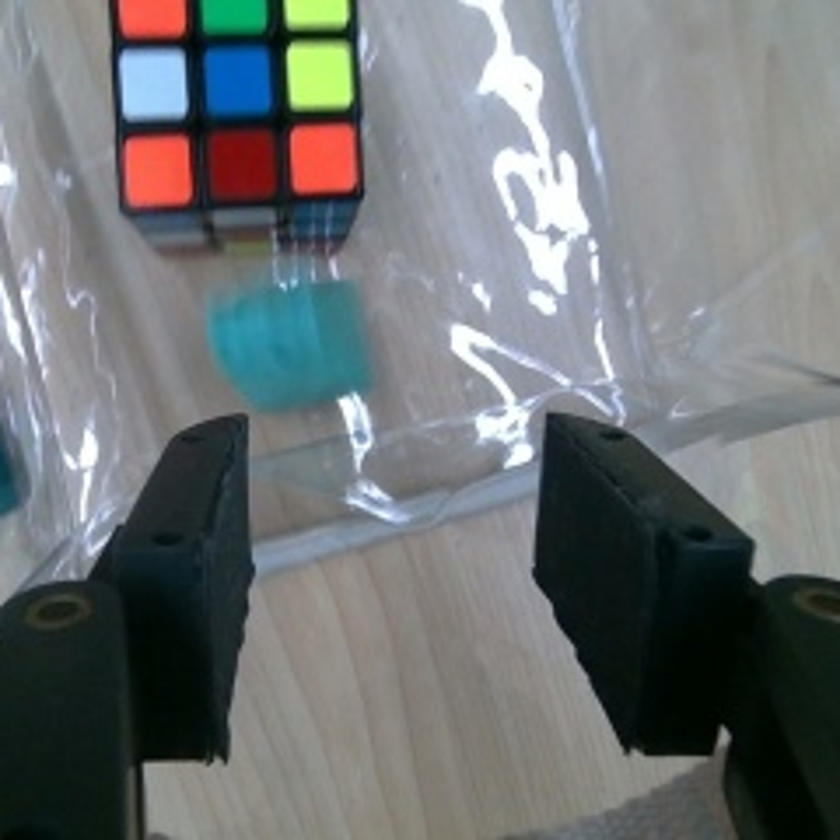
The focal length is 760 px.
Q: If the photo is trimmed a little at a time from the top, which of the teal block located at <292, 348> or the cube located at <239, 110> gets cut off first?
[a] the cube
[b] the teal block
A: a
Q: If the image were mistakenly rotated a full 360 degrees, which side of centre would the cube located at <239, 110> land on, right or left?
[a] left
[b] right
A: a
